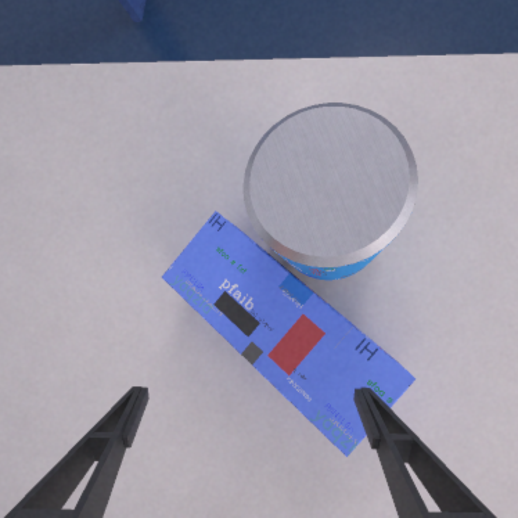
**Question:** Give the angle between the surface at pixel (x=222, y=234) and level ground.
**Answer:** 0 deg.

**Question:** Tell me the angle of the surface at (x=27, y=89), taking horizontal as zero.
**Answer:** 0 deg.

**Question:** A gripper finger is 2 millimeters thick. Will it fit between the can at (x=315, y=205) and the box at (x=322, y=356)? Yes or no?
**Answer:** Yes.

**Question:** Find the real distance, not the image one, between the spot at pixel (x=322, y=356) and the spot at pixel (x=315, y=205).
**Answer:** 93 millimeters.

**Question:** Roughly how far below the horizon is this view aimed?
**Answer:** 76 deg.

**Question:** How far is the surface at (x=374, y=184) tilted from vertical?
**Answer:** 90 deg.

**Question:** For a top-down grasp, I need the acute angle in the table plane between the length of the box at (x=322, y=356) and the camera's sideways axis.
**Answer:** 41 deg.

